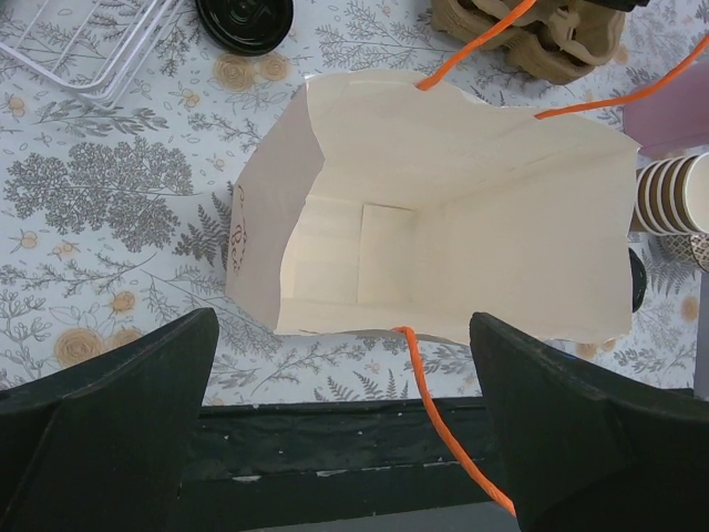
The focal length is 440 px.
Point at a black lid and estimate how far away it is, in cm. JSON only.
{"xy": [247, 27], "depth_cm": 41.4}
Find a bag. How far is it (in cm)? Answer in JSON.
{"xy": [394, 204], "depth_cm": 48.0}
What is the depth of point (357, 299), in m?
0.482
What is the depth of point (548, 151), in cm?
27.2
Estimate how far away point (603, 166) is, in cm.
25.9
